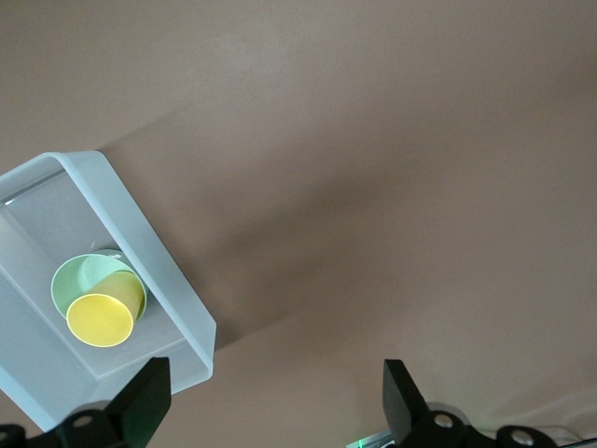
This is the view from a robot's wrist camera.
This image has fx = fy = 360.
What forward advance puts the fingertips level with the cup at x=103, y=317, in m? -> I'd say 0.270 metres.
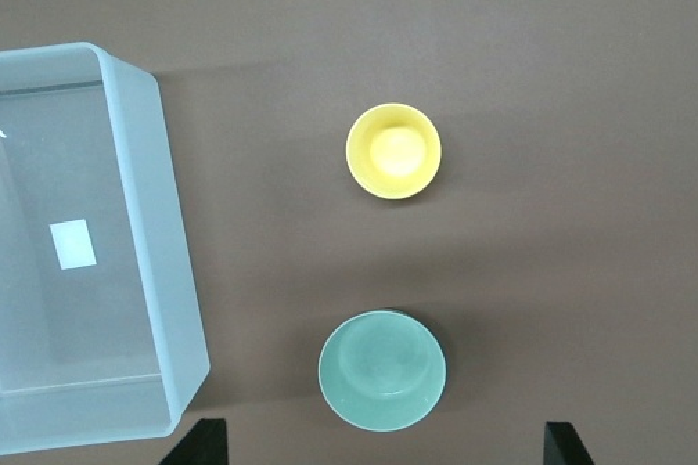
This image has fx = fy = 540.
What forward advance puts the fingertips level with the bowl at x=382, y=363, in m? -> I'd say 0.377 metres.
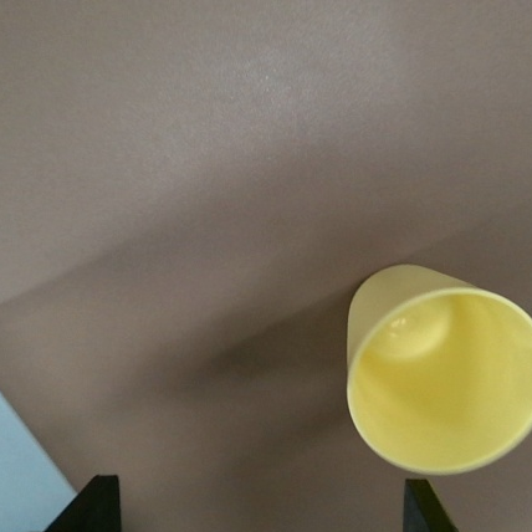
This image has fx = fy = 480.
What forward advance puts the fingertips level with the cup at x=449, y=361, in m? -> I'd say 0.086 metres.
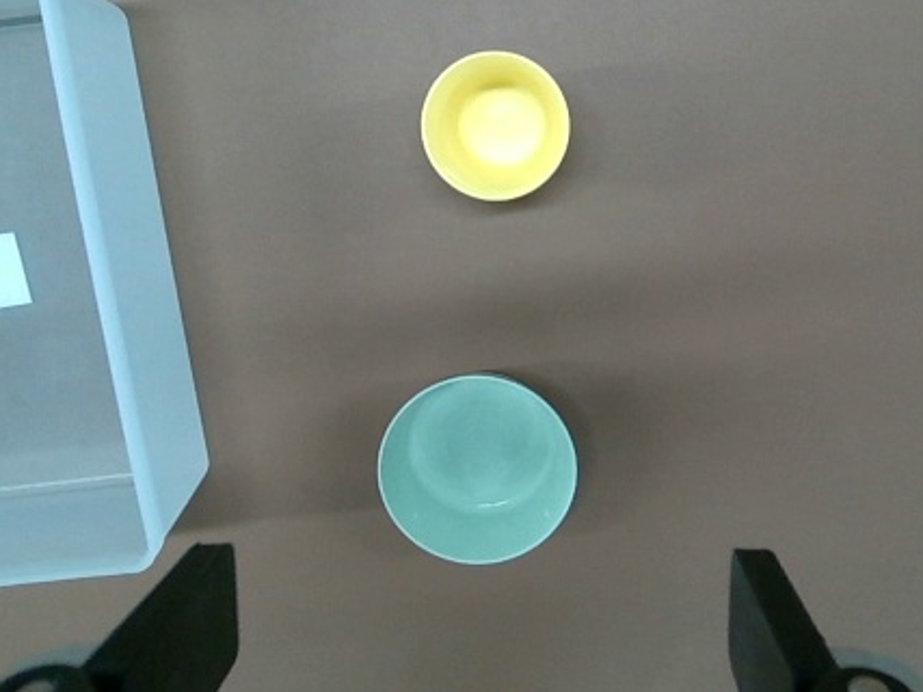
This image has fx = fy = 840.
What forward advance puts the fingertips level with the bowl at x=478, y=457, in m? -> I'd say 0.376 metres.
